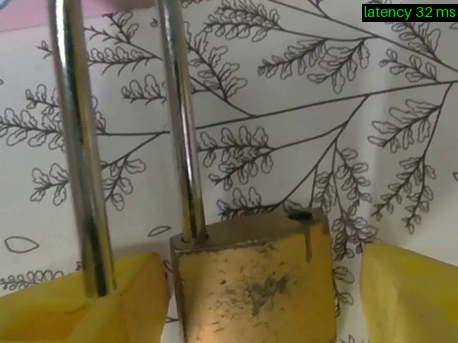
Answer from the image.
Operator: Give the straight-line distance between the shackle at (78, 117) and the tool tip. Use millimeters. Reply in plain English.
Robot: It's 53 mm.
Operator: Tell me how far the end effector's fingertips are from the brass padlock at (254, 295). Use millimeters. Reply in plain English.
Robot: That's about 14 mm.
